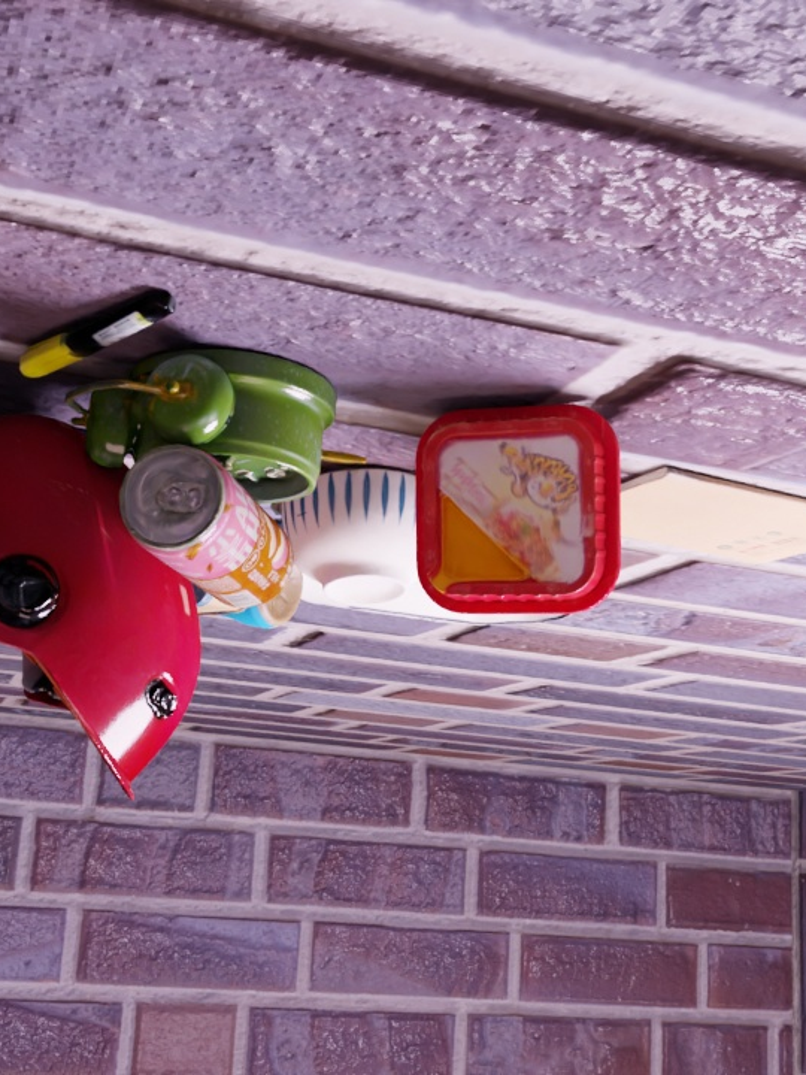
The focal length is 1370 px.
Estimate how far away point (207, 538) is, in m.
0.716
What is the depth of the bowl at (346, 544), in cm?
94.0
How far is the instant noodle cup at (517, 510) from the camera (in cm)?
80.4
